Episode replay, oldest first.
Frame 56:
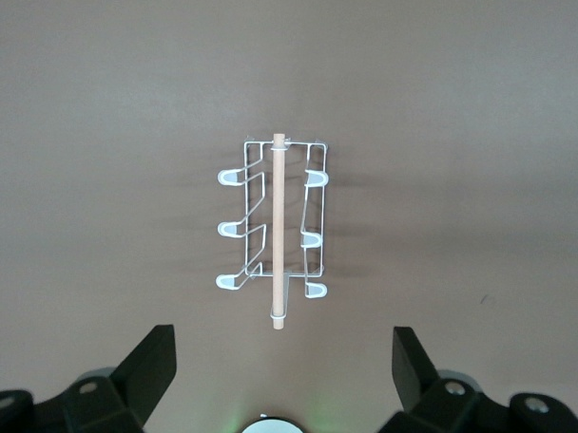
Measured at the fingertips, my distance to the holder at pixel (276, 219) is 29.0cm.
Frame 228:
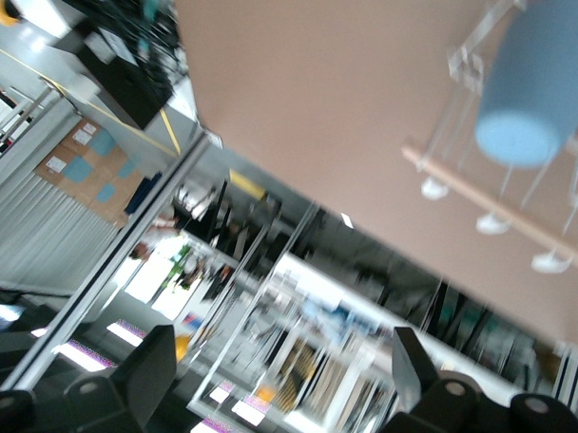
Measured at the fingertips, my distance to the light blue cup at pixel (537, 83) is 21.7cm.
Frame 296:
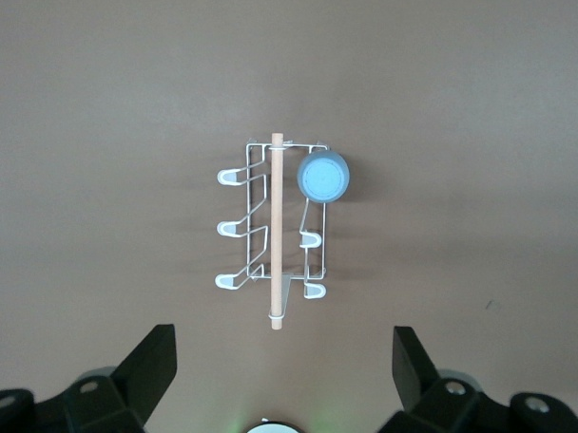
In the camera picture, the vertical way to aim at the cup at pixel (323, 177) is up.
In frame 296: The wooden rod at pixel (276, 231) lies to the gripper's left.
